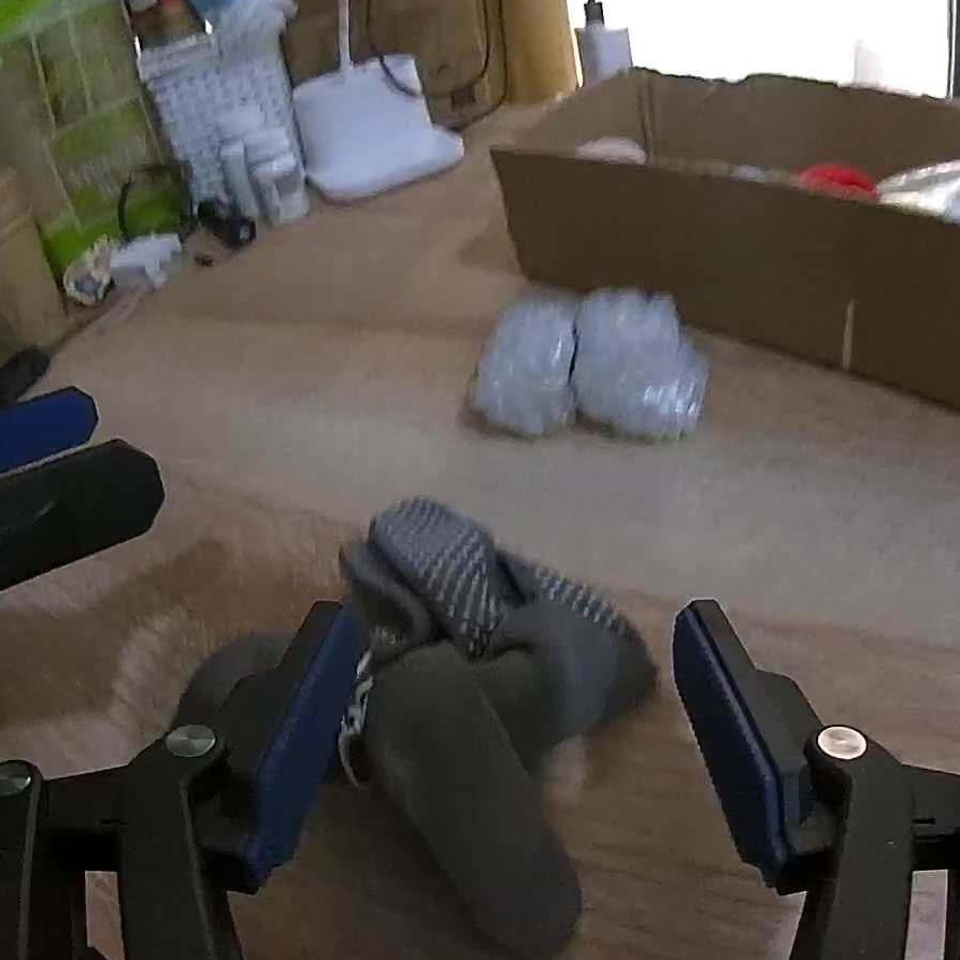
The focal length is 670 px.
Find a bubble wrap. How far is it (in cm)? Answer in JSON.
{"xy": [640, 377], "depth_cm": 18.5}
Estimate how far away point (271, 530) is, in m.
0.20
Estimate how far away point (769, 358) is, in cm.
22.0
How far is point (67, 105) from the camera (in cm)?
34.5
